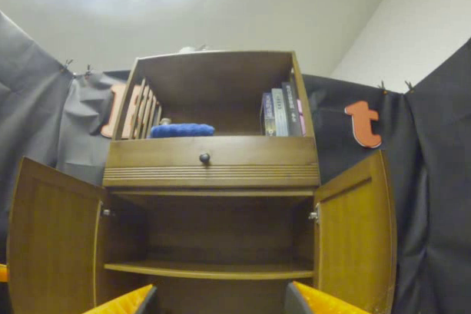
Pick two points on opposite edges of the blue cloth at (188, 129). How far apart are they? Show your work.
Physical size ~ 17.5 cm
Opposite edges: (150, 131), (213, 129)
Apparent size = sqrt((213 - 150)**2 + (131 - 129)**2) = 63 px
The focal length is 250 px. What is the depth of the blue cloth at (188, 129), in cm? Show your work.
Distance from the camera = focal length * physical size / apparent size = 250 * 17.5 / 63 = 69.4 cm
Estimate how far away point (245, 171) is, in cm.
57.1
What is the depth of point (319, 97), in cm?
106.5
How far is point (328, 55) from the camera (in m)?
2.12
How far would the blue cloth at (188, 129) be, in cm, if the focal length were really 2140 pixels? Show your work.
Distance from the camera = focal length * physical size / apparent size = 2140 * 17.5 / 63 = 594.4 cm
